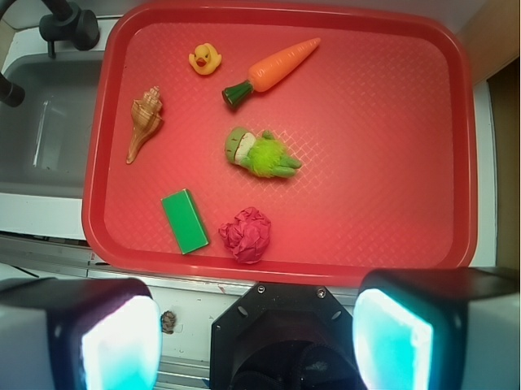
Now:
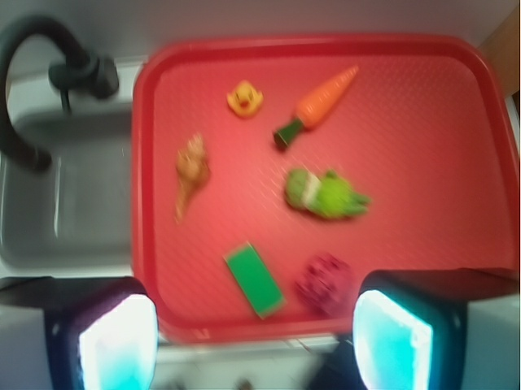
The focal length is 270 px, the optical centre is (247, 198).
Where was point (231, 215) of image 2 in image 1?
[176, 164]
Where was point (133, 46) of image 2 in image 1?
[116, 3]
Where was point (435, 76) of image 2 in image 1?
[399, 56]
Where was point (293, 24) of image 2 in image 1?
out of view
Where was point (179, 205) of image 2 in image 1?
[132, 150]
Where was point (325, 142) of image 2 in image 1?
[274, 107]
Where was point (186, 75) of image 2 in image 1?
[157, 32]
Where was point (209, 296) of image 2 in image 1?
[146, 232]
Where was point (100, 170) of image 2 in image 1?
[73, 112]
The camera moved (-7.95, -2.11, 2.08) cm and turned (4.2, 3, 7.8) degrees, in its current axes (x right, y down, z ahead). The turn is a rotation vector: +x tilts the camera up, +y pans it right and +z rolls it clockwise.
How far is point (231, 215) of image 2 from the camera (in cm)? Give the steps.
In image 1: (176, 164)
Lens distortion: small
Without the rotation = (176, 164) rotated by (-4.2, -3, -7.8) degrees = (158, 195)
Shift in x = 158 - 231 = -73 px
Pixels from centre = 158 - 247 = -89 px
Depth = (focal length * move right - pixels from centre * move ahead) / shift = (270 * (-7.95) - (-89) * 2.08) / (-73) = (-2146.5 - (-185.12)) / (-73) = -1961.38 / (-73) = 26.9 cm
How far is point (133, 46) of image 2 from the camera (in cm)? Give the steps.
In image 1: (116, 3)
Lens distortion: too large to triangulate
Depth by eye: about 29.9 cm
